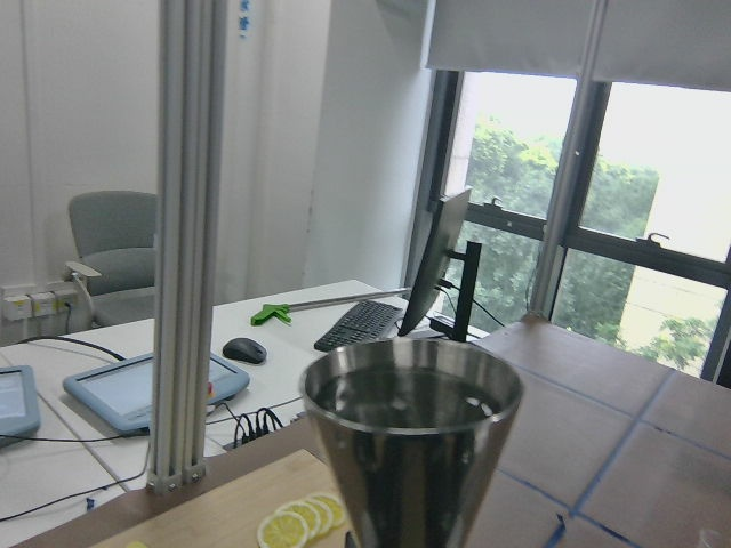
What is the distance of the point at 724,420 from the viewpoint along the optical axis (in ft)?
3.682

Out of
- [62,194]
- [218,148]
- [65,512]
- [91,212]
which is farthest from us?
[62,194]

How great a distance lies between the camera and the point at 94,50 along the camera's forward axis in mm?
2251

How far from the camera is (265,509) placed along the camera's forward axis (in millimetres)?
635

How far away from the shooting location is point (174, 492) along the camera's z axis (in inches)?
25.53

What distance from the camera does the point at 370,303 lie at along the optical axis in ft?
5.695

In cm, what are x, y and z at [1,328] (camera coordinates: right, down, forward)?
(-153.8, 21.7, 223.2)

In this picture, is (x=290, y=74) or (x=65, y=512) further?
(x=290, y=74)

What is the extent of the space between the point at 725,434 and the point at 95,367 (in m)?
1.293

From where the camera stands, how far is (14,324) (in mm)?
2262

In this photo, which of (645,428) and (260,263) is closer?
(645,428)

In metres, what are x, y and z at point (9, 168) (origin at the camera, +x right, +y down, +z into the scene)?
(-1.431, -0.436, 2.123)

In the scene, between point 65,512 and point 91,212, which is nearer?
point 65,512

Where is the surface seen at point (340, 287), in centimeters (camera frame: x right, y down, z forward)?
(-9.0, 3.6, 190.3)

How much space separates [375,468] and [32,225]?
2507 millimetres

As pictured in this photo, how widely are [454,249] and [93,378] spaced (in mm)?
900

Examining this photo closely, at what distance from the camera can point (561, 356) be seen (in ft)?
4.362

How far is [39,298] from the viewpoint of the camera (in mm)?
2296

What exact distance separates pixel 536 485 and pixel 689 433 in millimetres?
453

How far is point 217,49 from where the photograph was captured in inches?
21.53

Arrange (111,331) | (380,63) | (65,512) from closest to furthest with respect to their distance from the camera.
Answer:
1. (65,512)
2. (111,331)
3. (380,63)

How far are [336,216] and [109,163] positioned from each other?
1.078 metres

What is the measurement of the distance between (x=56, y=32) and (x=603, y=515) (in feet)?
8.112
